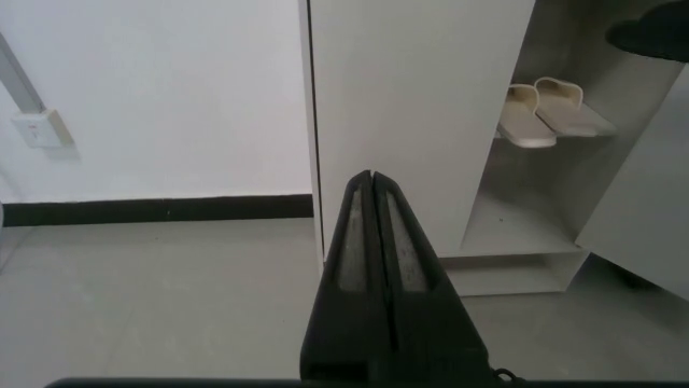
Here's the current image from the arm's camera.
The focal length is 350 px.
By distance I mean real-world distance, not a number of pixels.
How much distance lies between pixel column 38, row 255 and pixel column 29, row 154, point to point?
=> That's roughly 215 millimetres.
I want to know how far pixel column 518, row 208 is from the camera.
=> I'd estimate 666 millimetres.
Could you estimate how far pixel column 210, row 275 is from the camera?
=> Roughly 709 millimetres from the viewpoint.
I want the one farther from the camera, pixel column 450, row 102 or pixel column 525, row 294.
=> Pixel column 525, row 294 is the farther one.
